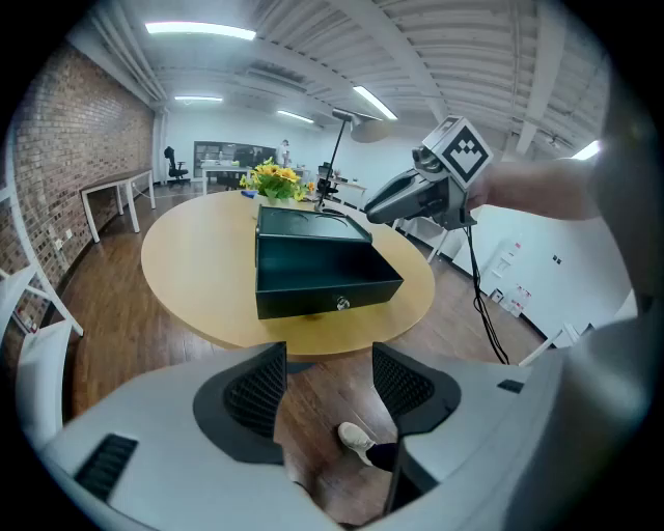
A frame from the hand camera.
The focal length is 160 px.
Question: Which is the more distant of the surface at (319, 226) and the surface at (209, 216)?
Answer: The surface at (209, 216).

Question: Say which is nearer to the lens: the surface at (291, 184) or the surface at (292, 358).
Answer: The surface at (292, 358).

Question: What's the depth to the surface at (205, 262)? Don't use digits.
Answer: Twenty-six centimetres.

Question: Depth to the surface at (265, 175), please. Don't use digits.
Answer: Forty-one centimetres.

